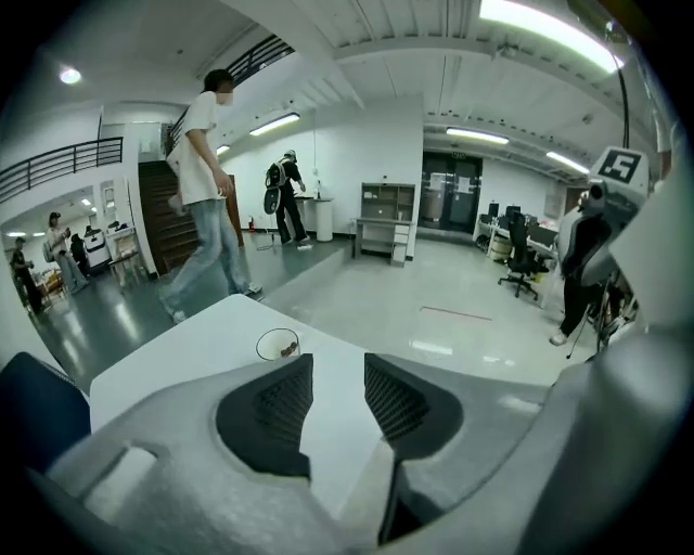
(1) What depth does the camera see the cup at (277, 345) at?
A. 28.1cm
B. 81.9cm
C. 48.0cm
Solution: A
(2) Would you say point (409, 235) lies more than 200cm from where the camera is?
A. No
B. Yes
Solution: B
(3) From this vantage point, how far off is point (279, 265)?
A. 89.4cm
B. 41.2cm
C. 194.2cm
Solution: C
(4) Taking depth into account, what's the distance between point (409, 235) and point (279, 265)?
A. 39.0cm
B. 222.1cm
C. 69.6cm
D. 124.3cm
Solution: B
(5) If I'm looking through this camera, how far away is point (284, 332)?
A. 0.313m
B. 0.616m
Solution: A
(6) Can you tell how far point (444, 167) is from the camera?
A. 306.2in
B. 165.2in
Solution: B
